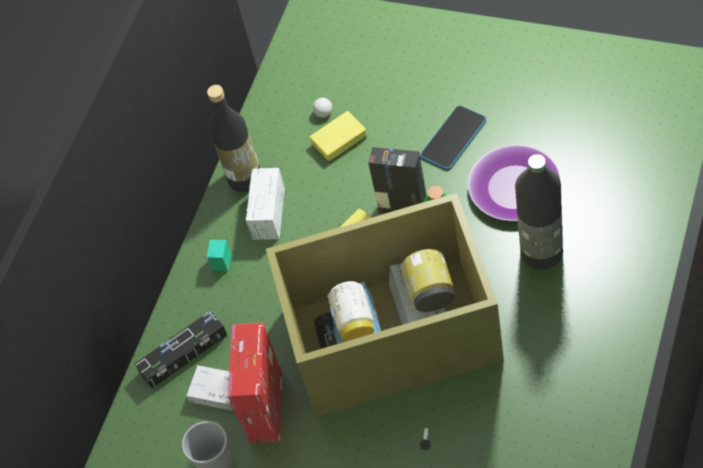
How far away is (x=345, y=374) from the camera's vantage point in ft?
8.954

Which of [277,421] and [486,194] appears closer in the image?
[277,421]

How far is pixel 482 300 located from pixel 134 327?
3.133ft

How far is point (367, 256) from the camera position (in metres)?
2.880

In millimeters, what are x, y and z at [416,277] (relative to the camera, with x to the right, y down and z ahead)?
(124, 83, 2794)

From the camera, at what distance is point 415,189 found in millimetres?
2965

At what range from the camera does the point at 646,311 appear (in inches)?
112.56

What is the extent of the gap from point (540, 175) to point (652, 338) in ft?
1.311

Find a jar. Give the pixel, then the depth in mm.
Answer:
[351,311], 2734 mm

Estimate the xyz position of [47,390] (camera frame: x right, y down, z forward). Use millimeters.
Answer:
(-625, 321, 3011)

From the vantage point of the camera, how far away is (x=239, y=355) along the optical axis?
8.860 feet

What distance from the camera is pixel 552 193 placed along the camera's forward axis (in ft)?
9.010

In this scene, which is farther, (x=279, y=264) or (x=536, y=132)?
(x=536, y=132)

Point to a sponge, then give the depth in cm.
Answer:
[338,137], 315.7 cm

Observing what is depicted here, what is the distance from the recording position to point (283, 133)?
322.4cm

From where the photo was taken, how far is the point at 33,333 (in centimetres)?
290.8

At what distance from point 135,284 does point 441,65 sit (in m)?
0.851

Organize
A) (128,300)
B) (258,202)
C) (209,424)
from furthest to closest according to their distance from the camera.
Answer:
(128,300)
(258,202)
(209,424)

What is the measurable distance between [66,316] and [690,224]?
134.6cm
